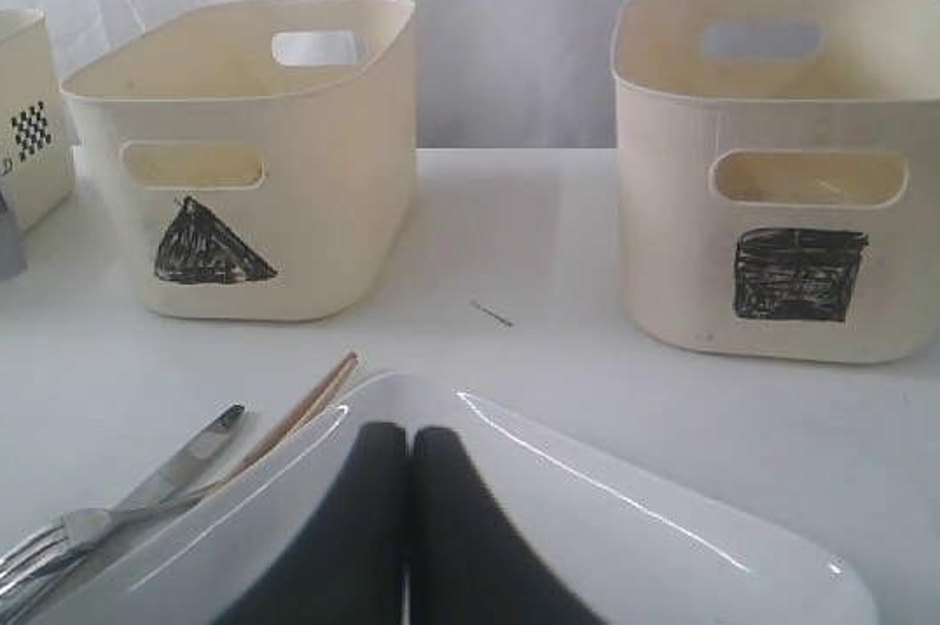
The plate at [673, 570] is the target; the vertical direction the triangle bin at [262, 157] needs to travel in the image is down.
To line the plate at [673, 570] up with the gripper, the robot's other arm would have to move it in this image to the left.
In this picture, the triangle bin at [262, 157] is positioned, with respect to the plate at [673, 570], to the left.
